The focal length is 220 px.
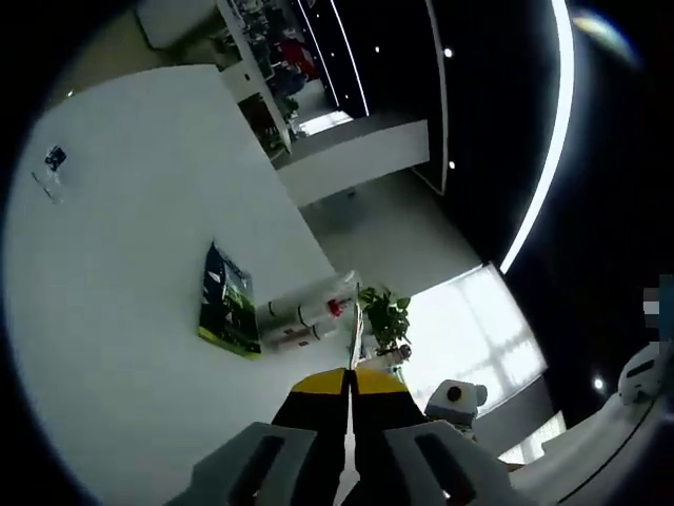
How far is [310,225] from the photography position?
3.48m

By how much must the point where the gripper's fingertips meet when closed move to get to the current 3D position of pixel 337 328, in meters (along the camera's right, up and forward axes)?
(-0.013, -0.051, 0.239)

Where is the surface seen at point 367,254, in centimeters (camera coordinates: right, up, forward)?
(27.3, 17.6, 301.3)

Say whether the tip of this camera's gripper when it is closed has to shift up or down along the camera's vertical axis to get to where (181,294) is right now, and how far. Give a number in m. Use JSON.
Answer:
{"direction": "up", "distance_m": 0.021}

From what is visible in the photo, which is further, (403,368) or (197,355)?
(403,368)

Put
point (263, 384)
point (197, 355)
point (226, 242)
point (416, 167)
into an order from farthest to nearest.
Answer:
point (416, 167), point (226, 242), point (263, 384), point (197, 355)

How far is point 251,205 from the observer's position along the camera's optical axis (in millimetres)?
497

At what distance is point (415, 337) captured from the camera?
240.0cm

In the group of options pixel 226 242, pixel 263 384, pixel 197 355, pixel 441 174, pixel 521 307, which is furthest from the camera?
pixel 441 174

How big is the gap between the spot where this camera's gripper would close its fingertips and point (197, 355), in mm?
168

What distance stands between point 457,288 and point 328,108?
5707mm

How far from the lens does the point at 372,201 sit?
3437 mm

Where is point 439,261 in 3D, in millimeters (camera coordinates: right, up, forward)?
(1212, 74, 2736)

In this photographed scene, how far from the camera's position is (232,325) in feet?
0.86

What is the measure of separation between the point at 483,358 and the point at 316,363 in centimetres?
239.1

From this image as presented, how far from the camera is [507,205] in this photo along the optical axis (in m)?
2.08

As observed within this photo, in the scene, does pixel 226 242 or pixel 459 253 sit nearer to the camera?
pixel 226 242

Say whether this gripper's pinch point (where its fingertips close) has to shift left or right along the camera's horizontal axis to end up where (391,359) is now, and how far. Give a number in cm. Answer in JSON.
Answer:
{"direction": "right", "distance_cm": 21.9}

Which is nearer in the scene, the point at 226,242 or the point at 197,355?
the point at 197,355

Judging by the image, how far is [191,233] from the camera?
24.2cm

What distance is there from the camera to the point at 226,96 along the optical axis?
51.5 cm

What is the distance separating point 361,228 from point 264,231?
2.78 metres

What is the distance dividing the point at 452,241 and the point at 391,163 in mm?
1349

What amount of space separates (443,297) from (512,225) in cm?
127.3

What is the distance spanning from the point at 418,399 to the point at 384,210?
2.64 meters

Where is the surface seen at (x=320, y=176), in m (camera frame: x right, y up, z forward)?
(-0.330, 1.145, 2.629)

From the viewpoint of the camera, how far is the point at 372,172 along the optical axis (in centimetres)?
276.4
